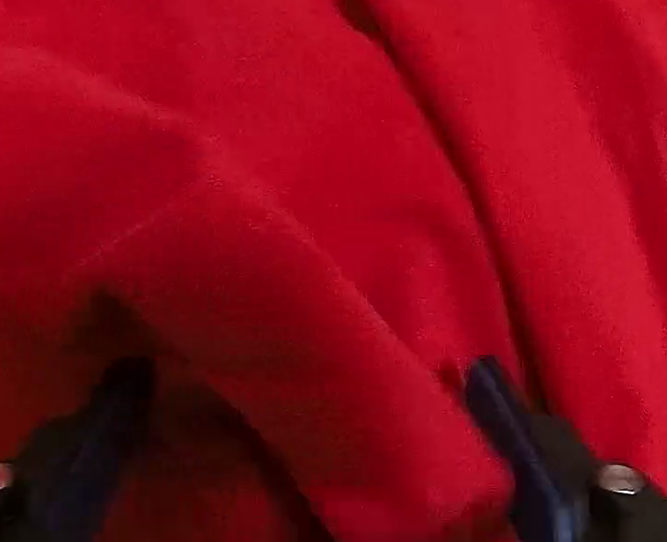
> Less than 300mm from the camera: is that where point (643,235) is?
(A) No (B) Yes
B
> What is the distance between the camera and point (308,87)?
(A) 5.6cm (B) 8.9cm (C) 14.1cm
C
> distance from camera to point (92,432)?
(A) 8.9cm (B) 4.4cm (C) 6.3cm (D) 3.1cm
A
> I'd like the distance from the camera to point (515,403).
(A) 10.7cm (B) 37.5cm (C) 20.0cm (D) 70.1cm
A
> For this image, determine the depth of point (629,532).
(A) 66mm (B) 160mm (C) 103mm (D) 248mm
A
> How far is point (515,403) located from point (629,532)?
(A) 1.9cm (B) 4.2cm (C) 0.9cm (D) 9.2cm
B
